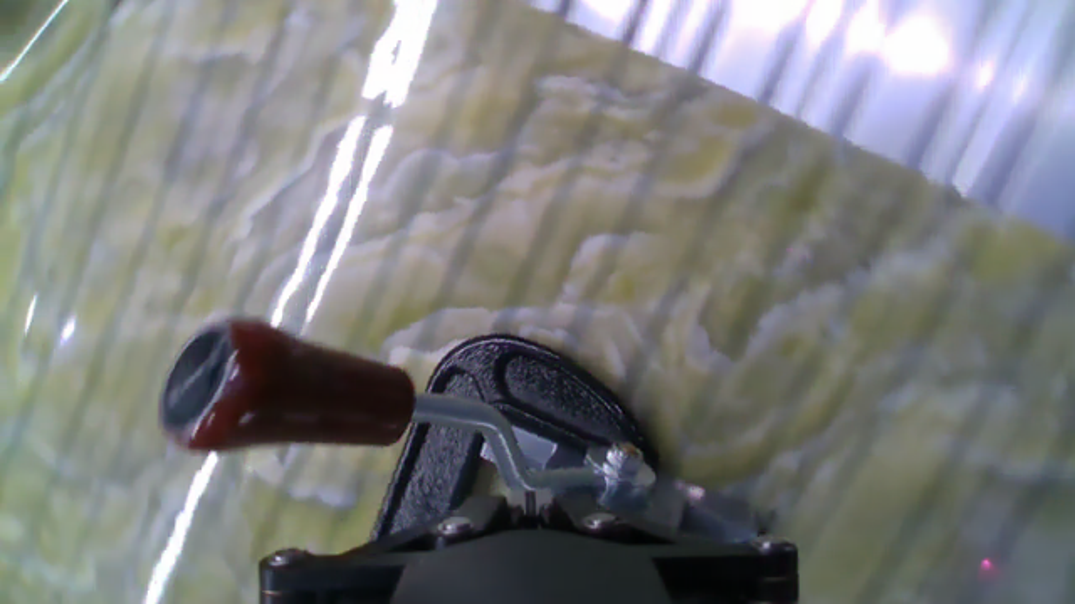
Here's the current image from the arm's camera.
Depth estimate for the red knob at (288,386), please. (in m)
It's roughly 0.23 metres from the lens.
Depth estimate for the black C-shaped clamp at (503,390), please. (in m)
It's roughly 0.43 metres from the lens.
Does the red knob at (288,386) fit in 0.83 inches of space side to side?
No
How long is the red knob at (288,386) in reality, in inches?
About 3 inches.
